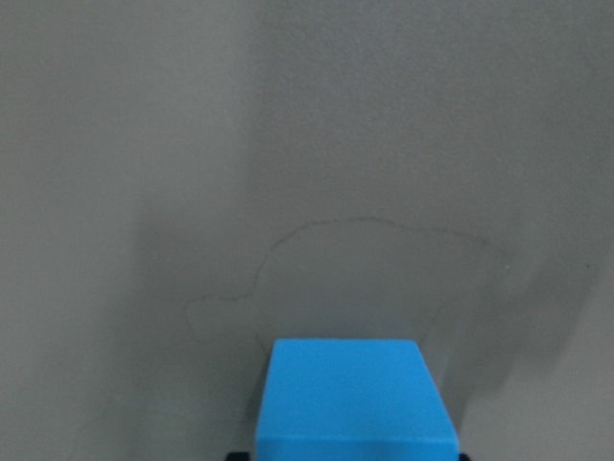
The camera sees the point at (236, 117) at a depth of 13.7cm.
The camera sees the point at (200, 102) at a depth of 13.6cm.
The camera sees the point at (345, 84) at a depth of 13.4cm.
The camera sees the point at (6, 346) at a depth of 15.8cm.
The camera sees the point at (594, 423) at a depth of 16.0cm.
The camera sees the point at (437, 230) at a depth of 14.4cm.
